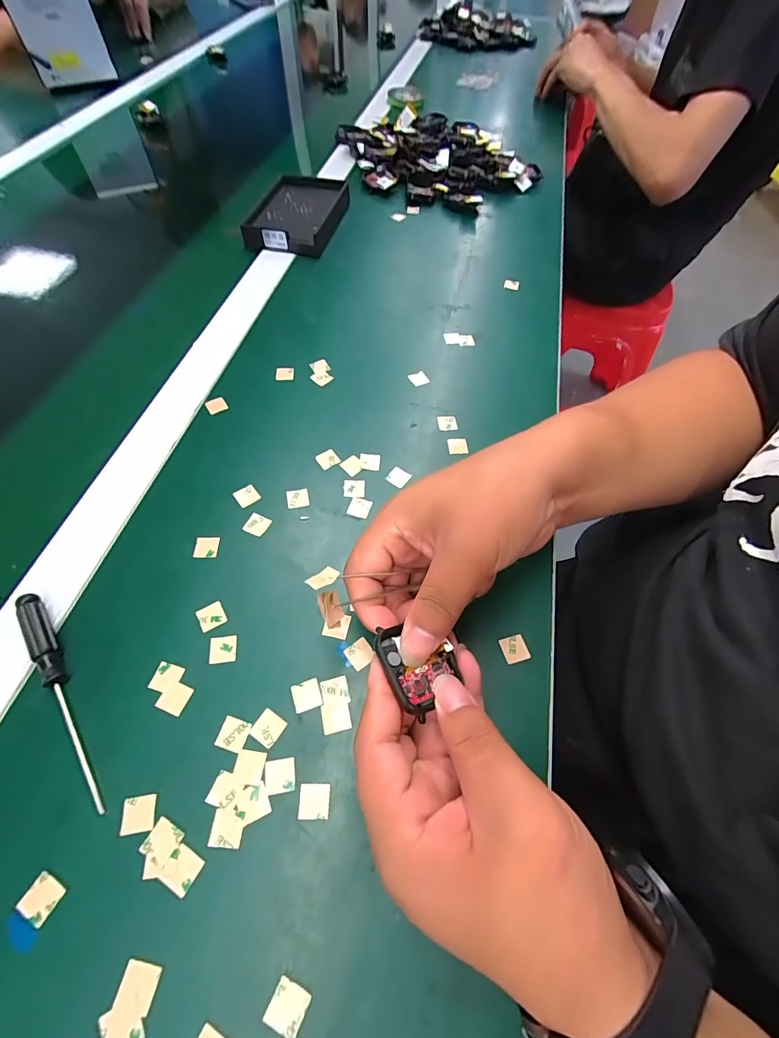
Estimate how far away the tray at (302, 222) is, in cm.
50.7
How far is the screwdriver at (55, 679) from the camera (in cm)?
23.3
